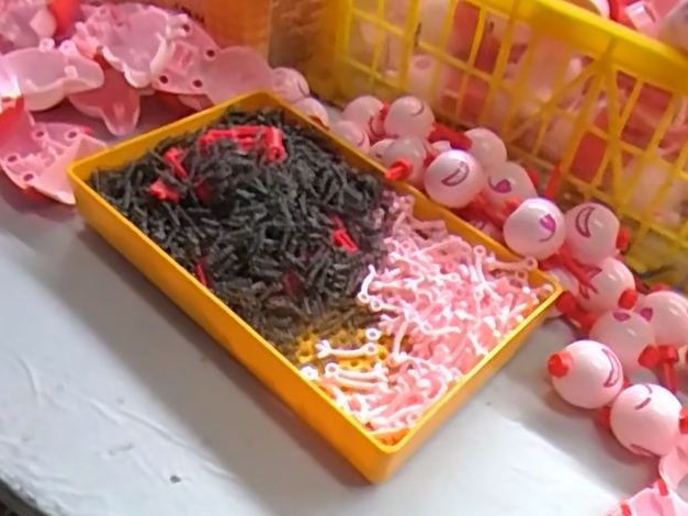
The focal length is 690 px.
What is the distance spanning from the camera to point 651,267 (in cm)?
43.1

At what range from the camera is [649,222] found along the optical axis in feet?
1.368

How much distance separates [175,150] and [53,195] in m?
0.077

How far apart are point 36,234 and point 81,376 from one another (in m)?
0.113

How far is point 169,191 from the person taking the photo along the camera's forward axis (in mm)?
394

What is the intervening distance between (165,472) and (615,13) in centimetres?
35.7

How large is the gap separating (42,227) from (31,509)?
17.7cm

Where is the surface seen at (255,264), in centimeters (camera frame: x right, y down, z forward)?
(-4.6, 0.3, 35.9)

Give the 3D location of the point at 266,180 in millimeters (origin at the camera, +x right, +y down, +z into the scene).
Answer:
(-43, -43, 387)

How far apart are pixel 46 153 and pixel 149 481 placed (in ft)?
0.704

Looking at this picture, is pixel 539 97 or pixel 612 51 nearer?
pixel 612 51

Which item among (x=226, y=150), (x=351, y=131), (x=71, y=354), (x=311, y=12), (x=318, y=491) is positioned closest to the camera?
(x=318, y=491)

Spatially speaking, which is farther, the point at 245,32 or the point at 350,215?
the point at 245,32

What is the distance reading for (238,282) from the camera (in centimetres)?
35.3

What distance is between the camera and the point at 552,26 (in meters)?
0.400

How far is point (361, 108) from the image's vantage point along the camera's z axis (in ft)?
1.632

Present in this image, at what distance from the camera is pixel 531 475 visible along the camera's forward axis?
1.074 feet

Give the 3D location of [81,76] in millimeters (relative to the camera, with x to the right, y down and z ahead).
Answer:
(-166, -115, 443)

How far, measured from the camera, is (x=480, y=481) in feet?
1.055

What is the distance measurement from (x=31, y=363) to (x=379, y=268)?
184mm

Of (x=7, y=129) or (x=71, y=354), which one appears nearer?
(x=71, y=354)

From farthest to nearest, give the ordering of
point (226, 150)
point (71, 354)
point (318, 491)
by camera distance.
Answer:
point (226, 150) > point (71, 354) > point (318, 491)

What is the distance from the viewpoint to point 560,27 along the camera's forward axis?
0.397m
